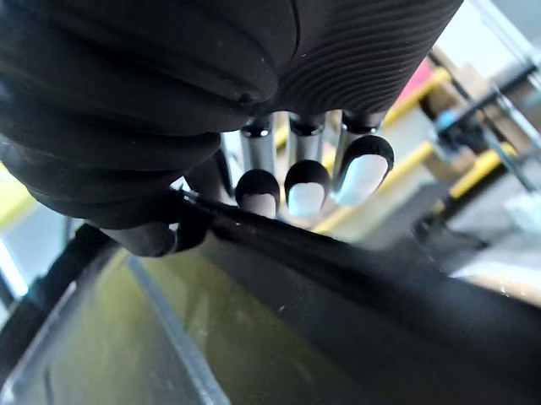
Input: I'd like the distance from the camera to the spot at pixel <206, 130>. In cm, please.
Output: 6.1 cm
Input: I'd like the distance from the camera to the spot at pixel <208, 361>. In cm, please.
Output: 8.2 cm
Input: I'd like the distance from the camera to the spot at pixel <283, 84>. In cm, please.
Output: 7.3 cm
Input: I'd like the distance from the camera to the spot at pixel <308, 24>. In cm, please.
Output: 5.4 cm
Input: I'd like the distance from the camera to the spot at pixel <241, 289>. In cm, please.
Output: 8.1 cm
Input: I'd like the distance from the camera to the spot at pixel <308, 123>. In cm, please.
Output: 12.2 cm
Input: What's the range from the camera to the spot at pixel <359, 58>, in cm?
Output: 6.6 cm
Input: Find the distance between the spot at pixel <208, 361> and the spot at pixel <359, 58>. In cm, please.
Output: 9.9 cm
